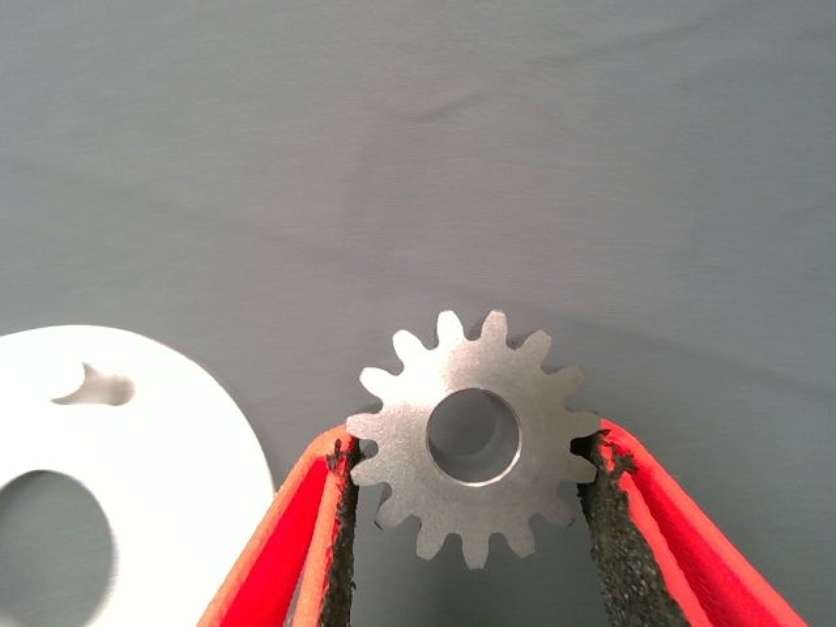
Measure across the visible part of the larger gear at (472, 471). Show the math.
Physical size ~ 3.5 cm
Edge pixels: (472, 340), (472, 567)
Size in pixels = 567 - 340 = 227 px
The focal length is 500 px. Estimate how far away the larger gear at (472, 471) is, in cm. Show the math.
Depth = focal length * physical size / size in pixels = 500 * 3.5 / 227 = 7.7 cm
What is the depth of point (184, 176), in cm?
17.9
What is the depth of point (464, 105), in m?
0.177
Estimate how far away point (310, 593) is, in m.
0.061
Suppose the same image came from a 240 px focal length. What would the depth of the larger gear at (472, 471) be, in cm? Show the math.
Depth = focal length * physical size / size in pixels = 240 * 3.5 / 227 = 3.7 cm
